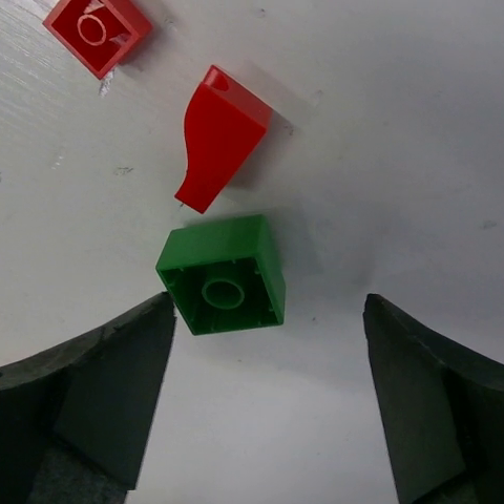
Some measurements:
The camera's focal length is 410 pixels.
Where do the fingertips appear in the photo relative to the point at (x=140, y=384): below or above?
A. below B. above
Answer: B. above
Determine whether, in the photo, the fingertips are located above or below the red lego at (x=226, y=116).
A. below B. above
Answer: A. below
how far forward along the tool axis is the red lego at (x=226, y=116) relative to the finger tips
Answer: 0.7 centimeters.
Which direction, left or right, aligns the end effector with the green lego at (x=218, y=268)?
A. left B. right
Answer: A. left
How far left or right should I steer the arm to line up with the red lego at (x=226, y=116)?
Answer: 0.8 centimeters to the left.
